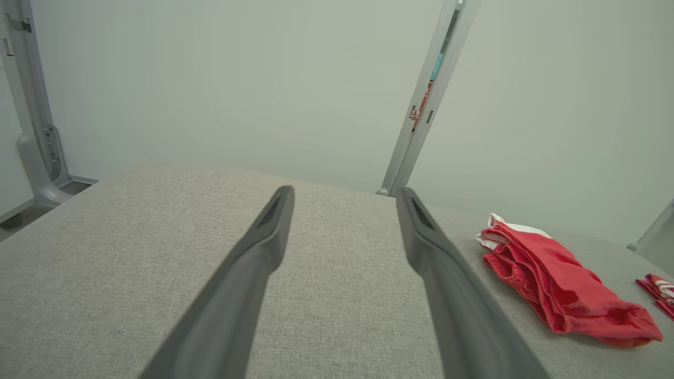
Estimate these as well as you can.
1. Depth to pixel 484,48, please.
about 25 inches
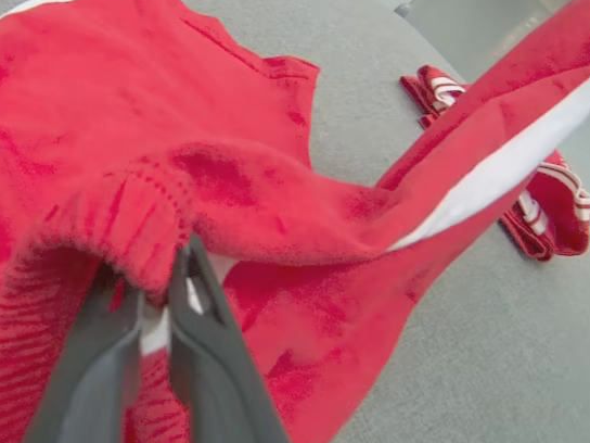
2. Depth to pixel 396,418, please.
about 10 inches
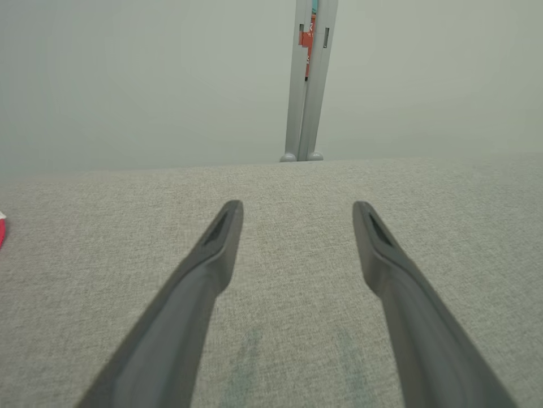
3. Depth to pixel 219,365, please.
about 5 inches
